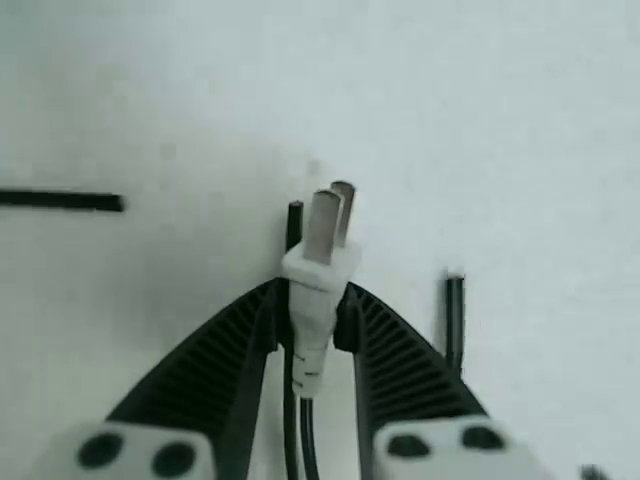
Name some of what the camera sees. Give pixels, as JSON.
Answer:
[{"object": "white two-prong plug", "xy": [320, 264]}]

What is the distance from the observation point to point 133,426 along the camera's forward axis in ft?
0.258

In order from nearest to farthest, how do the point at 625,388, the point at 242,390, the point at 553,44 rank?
the point at 242,390 < the point at 553,44 < the point at 625,388

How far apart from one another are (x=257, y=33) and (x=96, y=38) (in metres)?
0.046

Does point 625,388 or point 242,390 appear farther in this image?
point 625,388

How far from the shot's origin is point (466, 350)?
159mm

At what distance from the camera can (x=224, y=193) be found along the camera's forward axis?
0.144 m

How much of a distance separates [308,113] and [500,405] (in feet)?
0.406

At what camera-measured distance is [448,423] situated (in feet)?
0.264

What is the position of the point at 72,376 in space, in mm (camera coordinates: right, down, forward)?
(-88, 52, 167)

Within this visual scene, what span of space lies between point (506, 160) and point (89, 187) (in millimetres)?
130

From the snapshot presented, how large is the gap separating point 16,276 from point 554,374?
190 mm

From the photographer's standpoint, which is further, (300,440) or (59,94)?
(300,440)

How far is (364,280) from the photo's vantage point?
152 mm

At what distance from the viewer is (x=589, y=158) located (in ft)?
0.457

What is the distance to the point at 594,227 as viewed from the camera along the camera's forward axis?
0.146 m

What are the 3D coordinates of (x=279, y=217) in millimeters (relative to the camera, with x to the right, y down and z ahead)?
(-11, -6, 146)

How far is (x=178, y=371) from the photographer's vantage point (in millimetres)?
96
